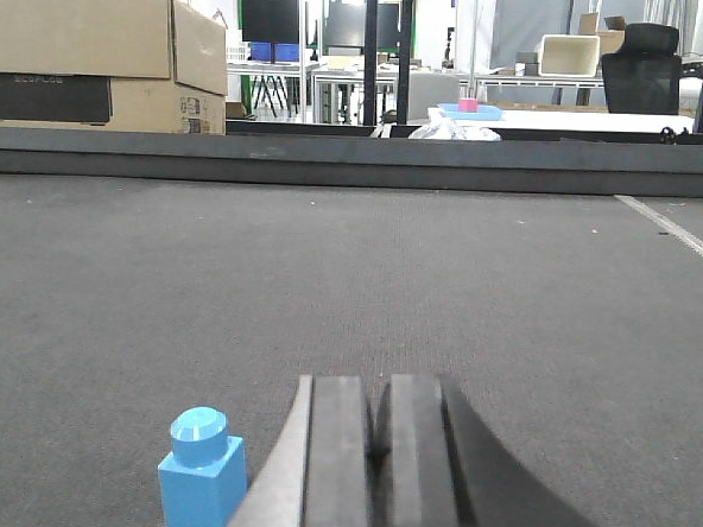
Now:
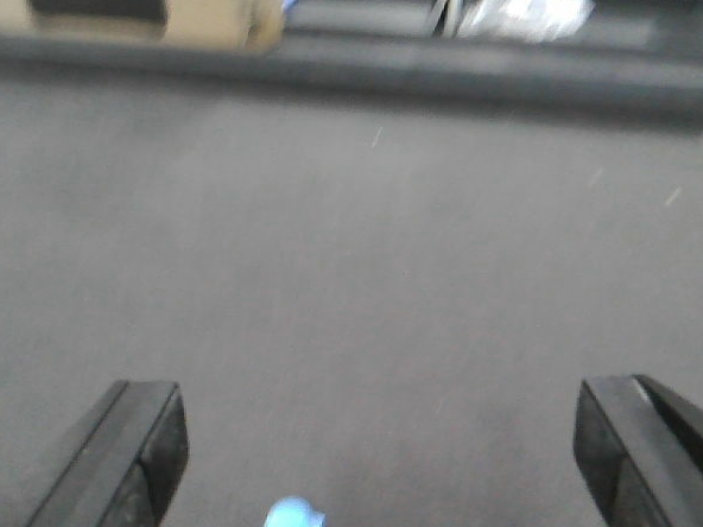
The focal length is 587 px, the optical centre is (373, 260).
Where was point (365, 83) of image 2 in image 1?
[301, 166]
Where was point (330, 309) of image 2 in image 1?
[260, 309]
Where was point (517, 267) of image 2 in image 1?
[454, 277]
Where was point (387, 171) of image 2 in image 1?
[323, 222]
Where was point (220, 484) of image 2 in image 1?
[118, 447]
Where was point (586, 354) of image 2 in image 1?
[530, 332]
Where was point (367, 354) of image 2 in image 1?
[300, 339]
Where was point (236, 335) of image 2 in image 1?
[154, 331]
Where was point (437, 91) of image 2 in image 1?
[370, 171]
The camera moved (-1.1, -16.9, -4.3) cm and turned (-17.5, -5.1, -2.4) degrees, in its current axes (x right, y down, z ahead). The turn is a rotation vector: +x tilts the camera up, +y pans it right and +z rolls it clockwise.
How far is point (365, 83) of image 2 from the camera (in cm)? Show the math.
Same point in image 1: (301, 166)
Lens distortion: small
Without the rotation = (301, 166) rotated by (17.5, 5.1, 2.4) degrees = (358, -35)
Shift in y = -35 - 83 = -118 px
Pixels from centre = -35 - 260 = -295 px
Depth = (focal length · move down - pixels from centre · move ahead) / shift = (587 · (-16.9) - (-295) · (-4.3)) / (-118) = (-9920.3 - 1268.5) / (-118) = -11188.8 / (-118) = 94.8 cm
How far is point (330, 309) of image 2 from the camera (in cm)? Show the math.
Same point in image 1: (260, 309)
Lens distortion: small
Without the rotation = (260, 309) rotated by (17.5, 5.1, 2.4) degrees = (314, 124)
Shift in y = 124 - 309 = -185 px
Pixels from centre = 124 - 260 = -136 px
Depth = (focal length · move down - pixels from centre · move ahead) / shift = (587 · (-16.9) - (-136) · (-4.3)) / (-185) = (-9920.3 - 584.8) / (-185) = -10505.1 / (-185) = 56.8 cm
